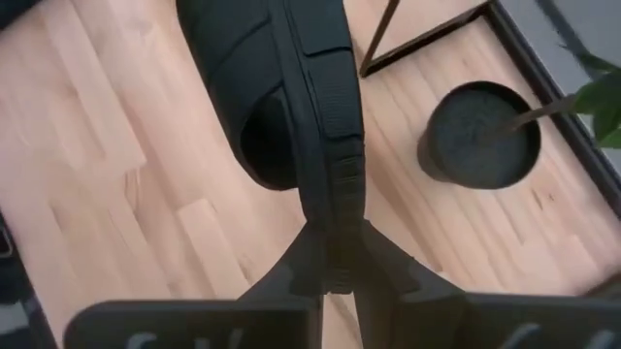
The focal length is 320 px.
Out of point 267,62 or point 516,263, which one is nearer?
point 267,62

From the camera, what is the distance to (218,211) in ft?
1.368

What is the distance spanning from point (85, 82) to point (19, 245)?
23.2 cm

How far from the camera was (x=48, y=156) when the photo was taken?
1.389 feet

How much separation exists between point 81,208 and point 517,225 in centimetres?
58.4

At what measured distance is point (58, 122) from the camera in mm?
430

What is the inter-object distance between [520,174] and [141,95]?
1.589ft

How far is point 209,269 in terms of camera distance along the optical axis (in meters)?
0.406

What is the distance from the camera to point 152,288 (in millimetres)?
401

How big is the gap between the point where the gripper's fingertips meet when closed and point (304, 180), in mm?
28

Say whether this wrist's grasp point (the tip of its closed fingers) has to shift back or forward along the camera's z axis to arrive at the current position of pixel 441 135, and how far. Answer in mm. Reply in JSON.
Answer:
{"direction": "forward", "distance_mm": 230}

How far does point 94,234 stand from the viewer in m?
0.409

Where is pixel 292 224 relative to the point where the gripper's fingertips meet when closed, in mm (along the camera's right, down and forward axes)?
(-34, 44, 307)

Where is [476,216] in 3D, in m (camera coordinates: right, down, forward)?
(0.224, 0.053, 0.423)

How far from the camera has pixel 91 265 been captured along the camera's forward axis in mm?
403

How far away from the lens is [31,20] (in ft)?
1.479

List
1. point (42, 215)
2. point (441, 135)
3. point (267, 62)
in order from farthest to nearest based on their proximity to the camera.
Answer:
point (42, 215) > point (441, 135) > point (267, 62)

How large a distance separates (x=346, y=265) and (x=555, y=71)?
508mm

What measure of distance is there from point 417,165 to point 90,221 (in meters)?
0.443

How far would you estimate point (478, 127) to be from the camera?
13.62 inches

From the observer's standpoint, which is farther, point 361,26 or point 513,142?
point 361,26

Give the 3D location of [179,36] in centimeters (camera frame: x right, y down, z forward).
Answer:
(-19.0, -20.3, 45.2)

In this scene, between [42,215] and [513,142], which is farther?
[42,215]

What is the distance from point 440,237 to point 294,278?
39.8 cm

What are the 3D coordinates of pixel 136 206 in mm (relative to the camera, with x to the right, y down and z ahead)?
(-231, 38, 416)

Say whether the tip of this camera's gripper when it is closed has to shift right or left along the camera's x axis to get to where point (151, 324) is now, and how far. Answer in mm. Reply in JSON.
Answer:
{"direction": "left", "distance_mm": 28}

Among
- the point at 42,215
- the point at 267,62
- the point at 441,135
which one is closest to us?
the point at 267,62
